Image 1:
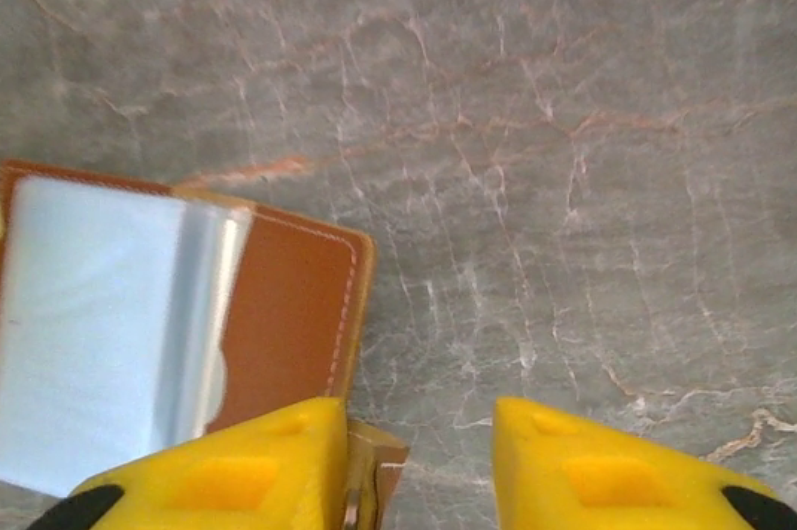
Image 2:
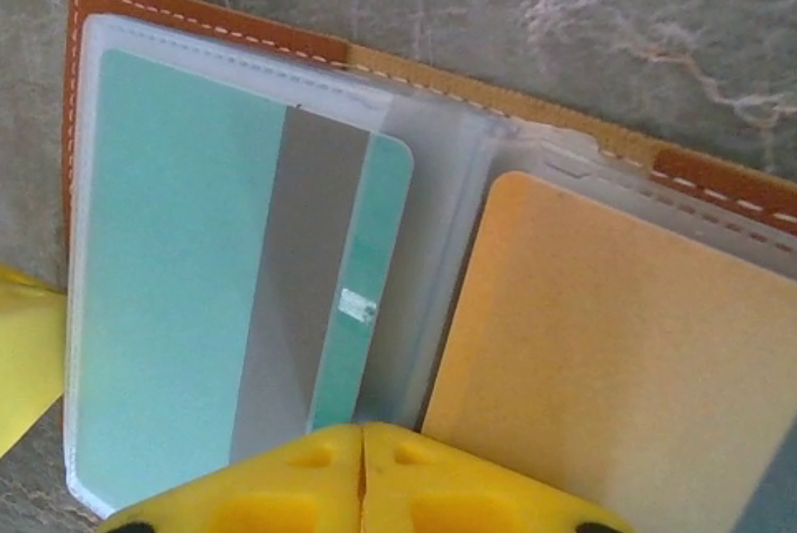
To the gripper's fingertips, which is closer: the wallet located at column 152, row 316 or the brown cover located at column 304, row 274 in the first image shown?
brown cover
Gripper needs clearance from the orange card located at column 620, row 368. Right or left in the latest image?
left
